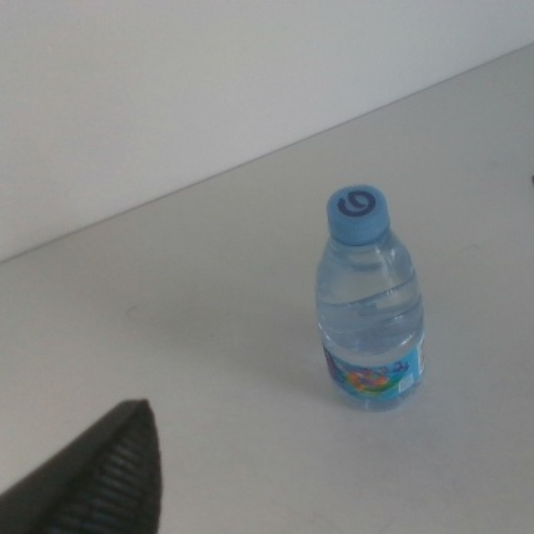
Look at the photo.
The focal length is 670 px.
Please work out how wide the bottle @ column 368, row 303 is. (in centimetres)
about 5.9 centimetres

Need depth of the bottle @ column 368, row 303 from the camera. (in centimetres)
about 36.6 centimetres

